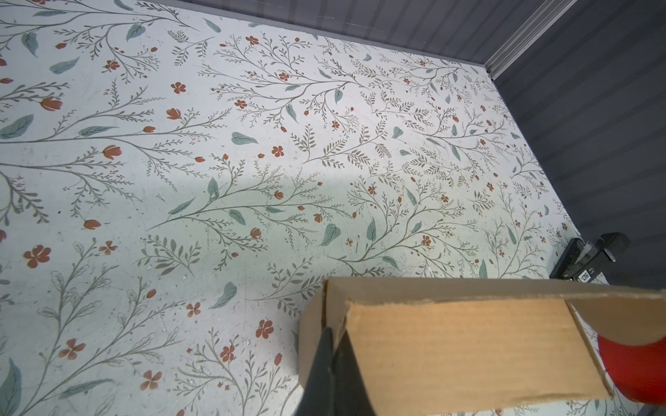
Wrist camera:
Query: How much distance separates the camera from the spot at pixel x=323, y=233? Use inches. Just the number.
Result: 11.3
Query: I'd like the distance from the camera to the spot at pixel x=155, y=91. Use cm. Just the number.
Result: 28.1
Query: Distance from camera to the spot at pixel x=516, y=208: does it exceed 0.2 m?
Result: yes
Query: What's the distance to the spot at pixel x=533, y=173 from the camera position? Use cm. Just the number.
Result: 51.4
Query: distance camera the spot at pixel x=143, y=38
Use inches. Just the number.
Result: 11.9
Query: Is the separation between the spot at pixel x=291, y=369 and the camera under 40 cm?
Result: yes
